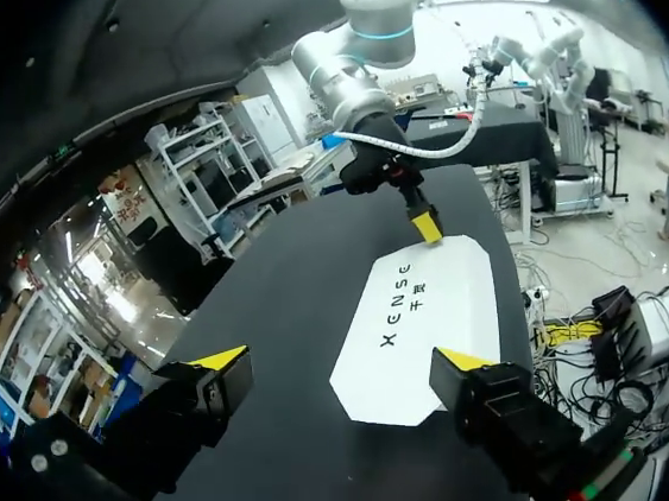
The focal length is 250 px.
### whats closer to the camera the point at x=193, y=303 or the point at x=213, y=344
the point at x=213, y=344

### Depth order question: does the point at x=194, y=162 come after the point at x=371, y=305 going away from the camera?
yes

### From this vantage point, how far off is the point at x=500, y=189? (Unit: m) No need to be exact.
about 1.7 meters

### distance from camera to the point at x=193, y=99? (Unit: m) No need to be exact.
about 3.2 meters

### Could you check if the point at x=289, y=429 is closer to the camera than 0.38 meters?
yes

